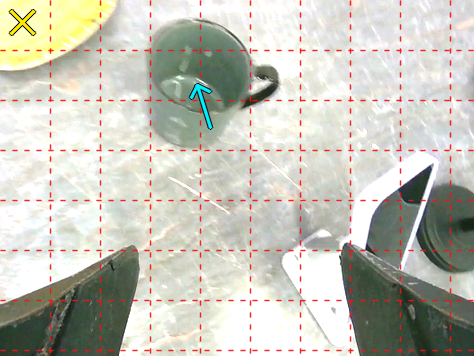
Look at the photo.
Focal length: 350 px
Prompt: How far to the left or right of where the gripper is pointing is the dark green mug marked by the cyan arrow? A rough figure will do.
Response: Left by 45 millimeters

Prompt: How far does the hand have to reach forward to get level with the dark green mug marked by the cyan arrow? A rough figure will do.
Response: Roughly 257 millimeters

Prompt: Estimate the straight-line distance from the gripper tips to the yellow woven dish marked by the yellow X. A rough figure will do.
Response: Roughly 349 millimeters

